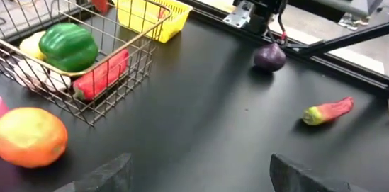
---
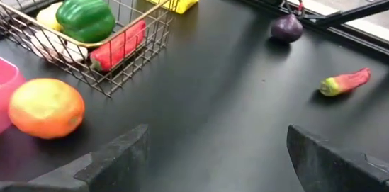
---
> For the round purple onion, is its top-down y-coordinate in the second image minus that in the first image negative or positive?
negative
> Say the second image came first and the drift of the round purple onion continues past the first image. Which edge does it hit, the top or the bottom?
the bottom
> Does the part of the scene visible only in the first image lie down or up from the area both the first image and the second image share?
up
